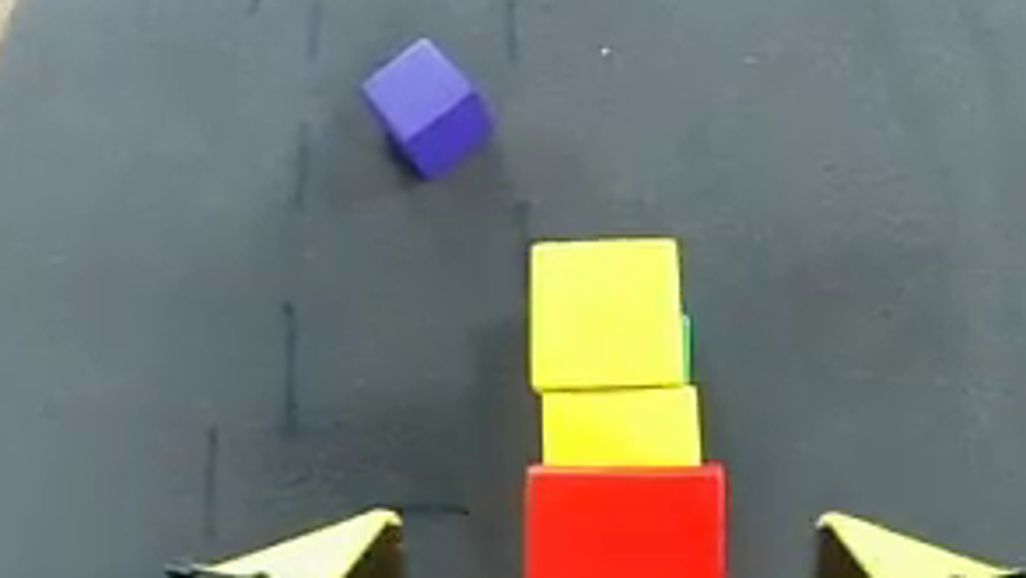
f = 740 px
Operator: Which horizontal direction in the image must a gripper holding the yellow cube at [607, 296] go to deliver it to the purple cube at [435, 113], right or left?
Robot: left
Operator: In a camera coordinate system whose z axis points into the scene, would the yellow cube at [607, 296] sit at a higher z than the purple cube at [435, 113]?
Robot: no
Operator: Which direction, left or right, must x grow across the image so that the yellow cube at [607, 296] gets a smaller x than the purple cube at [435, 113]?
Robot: left
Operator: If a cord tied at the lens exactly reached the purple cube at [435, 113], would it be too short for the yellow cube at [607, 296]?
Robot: no
